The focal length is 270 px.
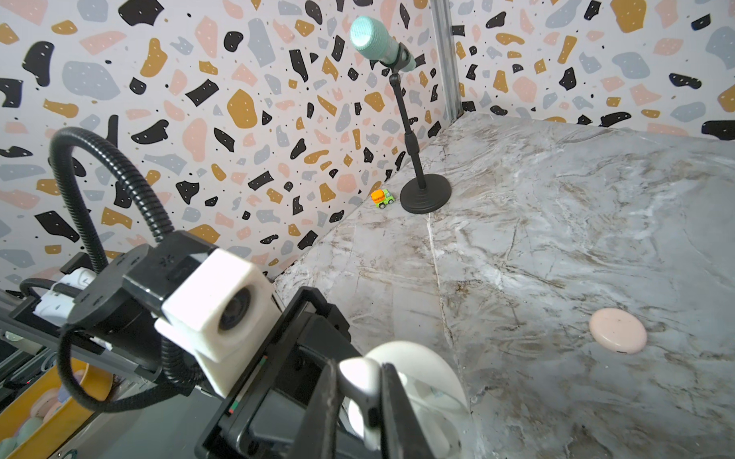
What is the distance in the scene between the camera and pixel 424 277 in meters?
0.480

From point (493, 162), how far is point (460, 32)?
34.5 centimetres

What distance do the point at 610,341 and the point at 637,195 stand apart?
0.263 meters

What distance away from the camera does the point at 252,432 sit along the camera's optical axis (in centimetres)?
12.9

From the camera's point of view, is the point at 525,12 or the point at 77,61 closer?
the point at 77,61

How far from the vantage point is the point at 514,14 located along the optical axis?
0.583 metres

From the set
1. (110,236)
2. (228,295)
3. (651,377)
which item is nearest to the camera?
(228,295)

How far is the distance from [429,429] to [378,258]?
17.47 inches

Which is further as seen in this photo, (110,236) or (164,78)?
(110,236)

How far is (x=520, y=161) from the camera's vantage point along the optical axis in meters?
0.584

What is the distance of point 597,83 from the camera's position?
0.552m

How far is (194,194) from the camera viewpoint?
526 millimetres

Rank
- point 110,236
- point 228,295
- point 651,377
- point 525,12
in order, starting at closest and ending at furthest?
point 228,295
point 651,377
point 110,236
point 525,12

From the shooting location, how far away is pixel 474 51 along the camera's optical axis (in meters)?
0.695

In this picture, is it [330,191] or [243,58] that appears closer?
[243,58]

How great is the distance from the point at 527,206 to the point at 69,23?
0.767m

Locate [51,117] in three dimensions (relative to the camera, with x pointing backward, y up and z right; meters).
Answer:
(-0.381, 0.156, -0.471)

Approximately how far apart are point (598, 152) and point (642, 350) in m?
0.365

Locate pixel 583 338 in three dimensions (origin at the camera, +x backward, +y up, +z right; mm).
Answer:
(-344, -126, 268)

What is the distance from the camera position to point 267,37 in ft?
1.662

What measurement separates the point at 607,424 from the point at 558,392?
44mm

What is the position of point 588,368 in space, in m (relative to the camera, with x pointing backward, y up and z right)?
(-0.323, -0.152, 0.258)

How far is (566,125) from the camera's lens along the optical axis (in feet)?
1.991
